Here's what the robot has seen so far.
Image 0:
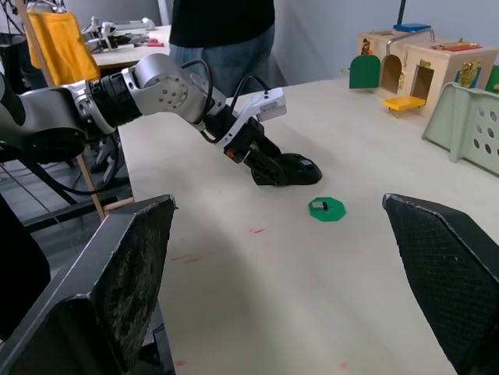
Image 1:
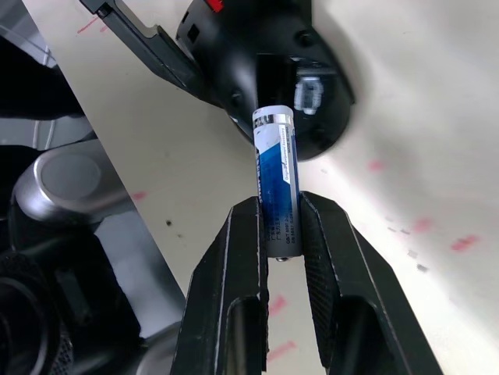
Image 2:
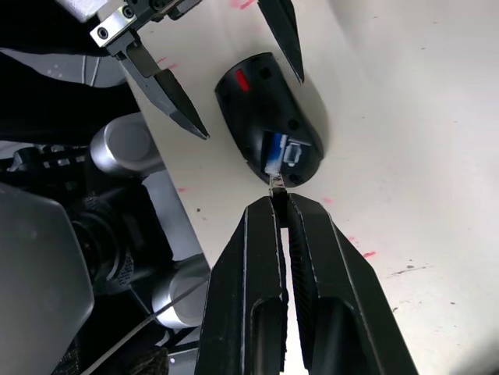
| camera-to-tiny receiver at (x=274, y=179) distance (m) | 0.11 |
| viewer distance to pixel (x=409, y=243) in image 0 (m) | 0.09 |
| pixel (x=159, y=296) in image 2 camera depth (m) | 0.42 |
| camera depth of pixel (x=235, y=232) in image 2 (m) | 0.08 |
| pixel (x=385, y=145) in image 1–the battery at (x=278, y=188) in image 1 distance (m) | 0.09 |
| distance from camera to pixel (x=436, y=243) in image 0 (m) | 0.07 |
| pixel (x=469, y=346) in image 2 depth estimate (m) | 0.22 |
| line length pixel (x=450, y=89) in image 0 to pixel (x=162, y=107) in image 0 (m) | 0.44 |
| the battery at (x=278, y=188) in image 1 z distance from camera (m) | 0.09 |
